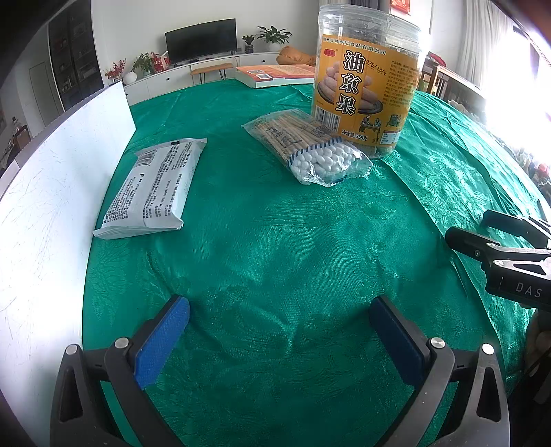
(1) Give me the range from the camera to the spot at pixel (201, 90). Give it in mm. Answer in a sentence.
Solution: The camera sees the spot at pixel (201, 90) at a depth of 394 millimeters.
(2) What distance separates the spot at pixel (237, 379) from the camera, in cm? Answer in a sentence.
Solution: From where the picture was taken, the spot at pixel (237, 379) is about 9 centimeters away.
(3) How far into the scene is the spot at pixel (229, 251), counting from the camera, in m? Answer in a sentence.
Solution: Looking through the camera, the spot at pixel (229, 251) is about 0.14 meters away.
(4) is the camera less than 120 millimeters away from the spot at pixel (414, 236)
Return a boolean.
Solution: false
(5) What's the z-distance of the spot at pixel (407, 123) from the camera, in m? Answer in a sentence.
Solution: The distance from the camera to the spot at pixel (407, 123) is 0.28 meters.
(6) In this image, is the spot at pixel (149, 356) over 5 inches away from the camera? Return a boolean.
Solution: false
